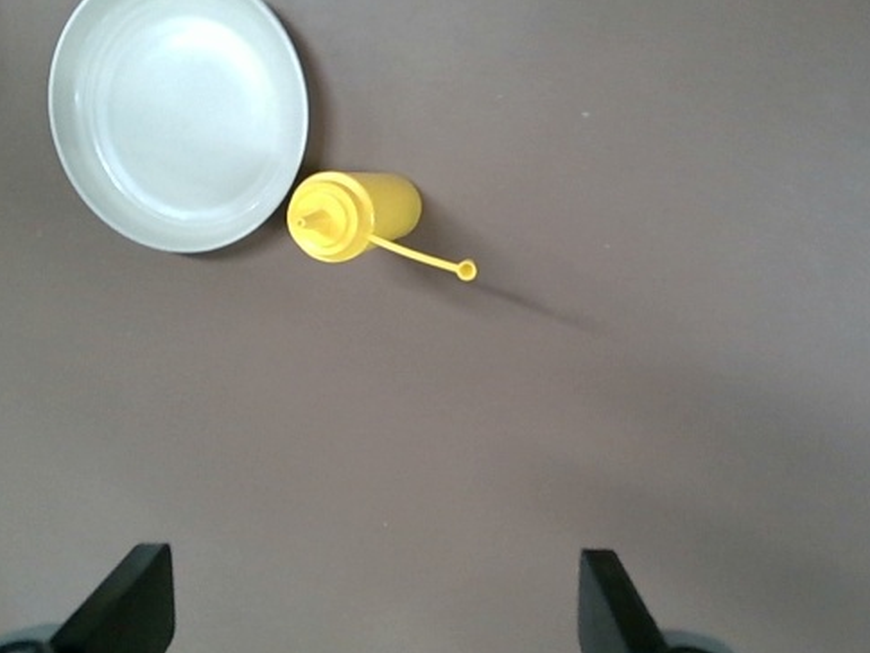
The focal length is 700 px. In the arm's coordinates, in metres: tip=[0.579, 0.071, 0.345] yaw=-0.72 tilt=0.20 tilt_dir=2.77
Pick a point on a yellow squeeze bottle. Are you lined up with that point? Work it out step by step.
Yellow squeeze bottle: at (345, 214)
Going straight down, the gripper lands at: (497, 306)
Offset right in the picture ≈ -0.066 m
Offset up in the picture ≈ 0.074 m
Picture right, in the arm's axes = (cos(yaw), sin(yaw)) = (cos(-0.72), sin(-0.72)) = (0.752, -0.659)
Picture up, in the arm's axes = (-sin(yaw), cos(yaw)) = (0.659, 0.752)
Move = offset right * picture right + offset up * picture up = -0.066 * (0.752, -0.659) + 0.074 * (0.659, 0.752) = (-0.001, 0.099) m
Target = tip + move = (0.579, 0.071) + (-0.001, 0.099) = (0.578, 0.170) m
Distance to move = sqrt((-0.001)^2 + 0.099^2) = 0.099 m
Lined up (within 0.02 m)? 0.099 >= 0.02, so no
